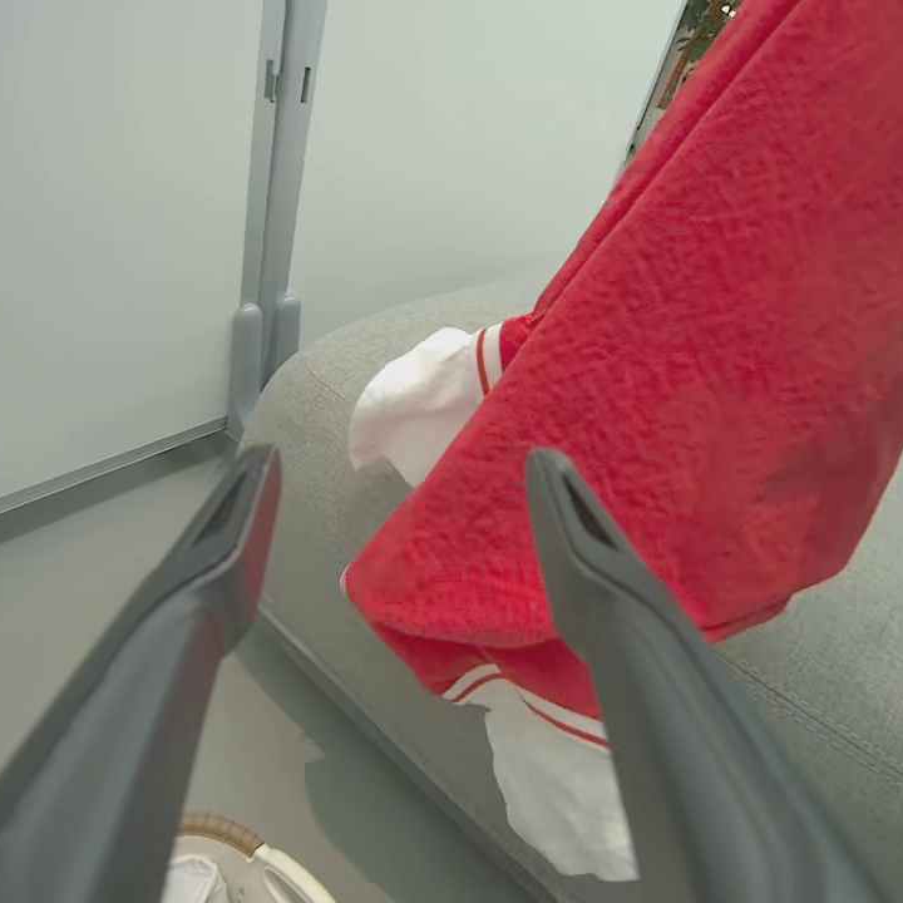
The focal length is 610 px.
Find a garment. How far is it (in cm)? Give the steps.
Position in the image: (716, 355)
Edge pixels: (613, 191), (893, 468)
Size in the image = √((893 - 613)² + (468 - 191)²) = 394 px
Actual size ≈ 14.0 cm
Depth = focal length × actual size / size in the image = 610 × 14.0 / 394 = 21.7 cm
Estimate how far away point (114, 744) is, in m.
0.057
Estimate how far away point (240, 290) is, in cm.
74.0
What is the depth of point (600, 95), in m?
1.175
